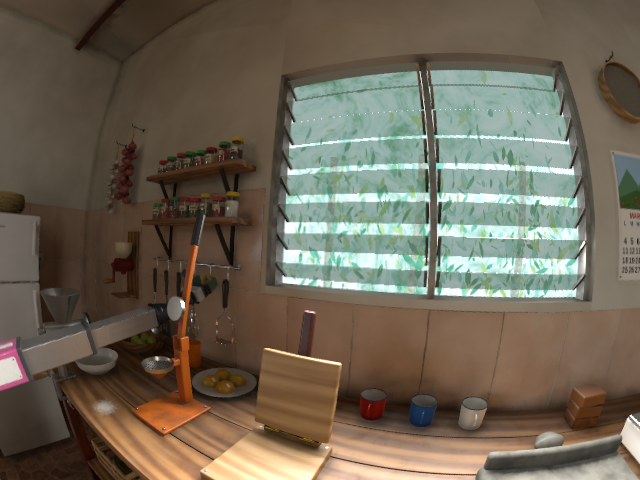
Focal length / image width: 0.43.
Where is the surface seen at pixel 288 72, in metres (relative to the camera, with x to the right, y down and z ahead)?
(-0.137, -0.731, 1.055)

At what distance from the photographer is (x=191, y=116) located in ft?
4.172

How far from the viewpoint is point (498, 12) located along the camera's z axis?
0.709 m

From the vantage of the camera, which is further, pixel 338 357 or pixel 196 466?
pixel 338 357

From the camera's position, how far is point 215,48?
1.262 meters

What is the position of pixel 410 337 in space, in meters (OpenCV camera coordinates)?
(0.293, 0.315, 0.827)

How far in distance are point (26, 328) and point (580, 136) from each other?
270.8 centimetres

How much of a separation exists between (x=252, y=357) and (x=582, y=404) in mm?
1206

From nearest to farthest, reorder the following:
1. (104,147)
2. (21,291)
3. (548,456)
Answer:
(548,456) < (21,291) < (104,147)

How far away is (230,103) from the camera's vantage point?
1167 mm

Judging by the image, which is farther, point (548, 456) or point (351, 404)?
point (351, 404)

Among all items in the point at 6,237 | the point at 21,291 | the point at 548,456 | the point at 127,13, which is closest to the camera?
the point at 548,456

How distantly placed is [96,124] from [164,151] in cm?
125.0

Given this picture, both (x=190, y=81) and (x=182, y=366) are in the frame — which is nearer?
(x=182, y=366)

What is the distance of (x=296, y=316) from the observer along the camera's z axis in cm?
98.1

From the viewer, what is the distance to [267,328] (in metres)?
1.025

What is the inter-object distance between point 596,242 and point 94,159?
3.169 m

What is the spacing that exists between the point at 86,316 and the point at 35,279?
29.41 inches

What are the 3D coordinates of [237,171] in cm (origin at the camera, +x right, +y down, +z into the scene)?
(-33.6, -27.9, 107.4)

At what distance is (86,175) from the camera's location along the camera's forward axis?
1712 millimetres

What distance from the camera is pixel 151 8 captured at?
1268mm

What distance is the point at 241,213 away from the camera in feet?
3.590

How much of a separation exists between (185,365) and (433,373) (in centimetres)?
78.9
